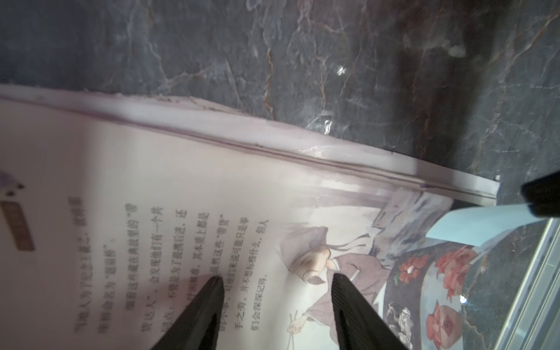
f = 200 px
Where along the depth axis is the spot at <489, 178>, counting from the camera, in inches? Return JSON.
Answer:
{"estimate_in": 5.2}
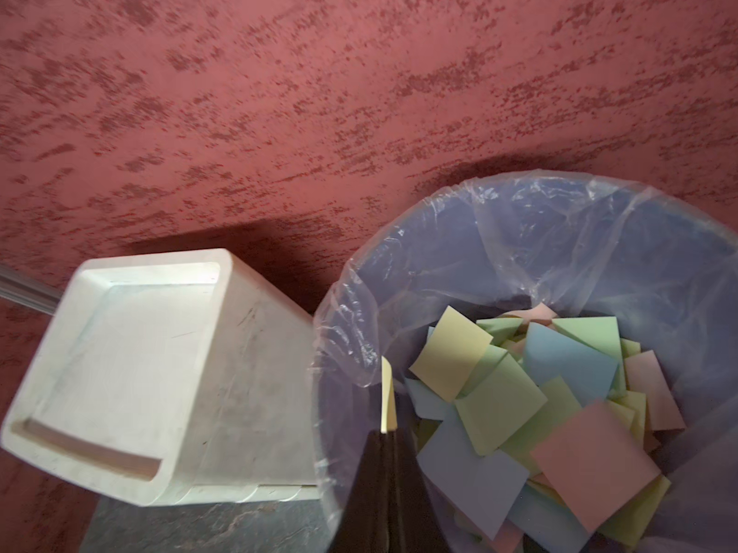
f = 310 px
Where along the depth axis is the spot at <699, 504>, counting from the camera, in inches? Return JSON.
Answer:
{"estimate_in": 6.3}
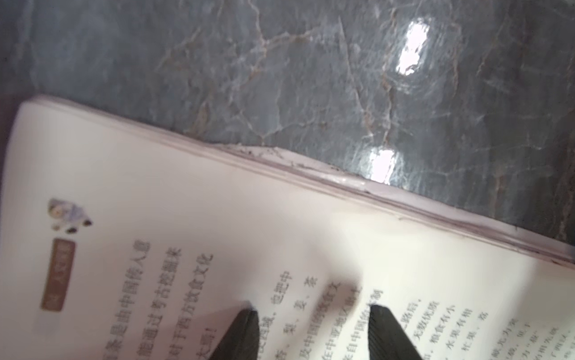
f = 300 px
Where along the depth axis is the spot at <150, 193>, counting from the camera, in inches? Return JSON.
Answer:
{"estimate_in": 3.4}
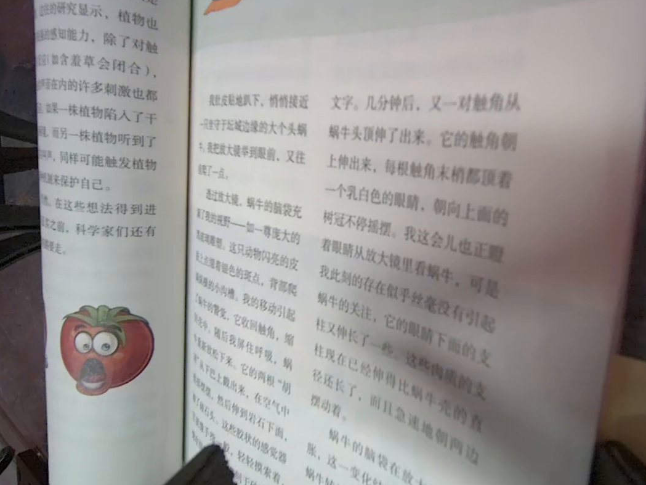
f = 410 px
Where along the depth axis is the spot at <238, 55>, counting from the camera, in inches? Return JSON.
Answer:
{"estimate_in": 6.3}
